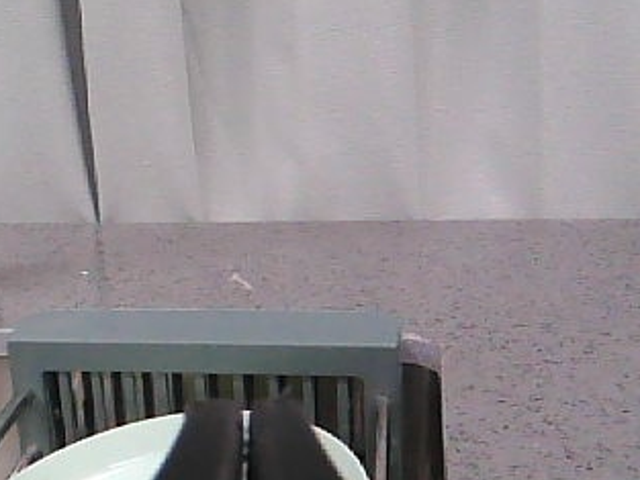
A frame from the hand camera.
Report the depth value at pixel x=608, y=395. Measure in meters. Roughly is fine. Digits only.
0.43
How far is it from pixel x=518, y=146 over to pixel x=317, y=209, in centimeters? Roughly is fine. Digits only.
13
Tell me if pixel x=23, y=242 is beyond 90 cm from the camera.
no
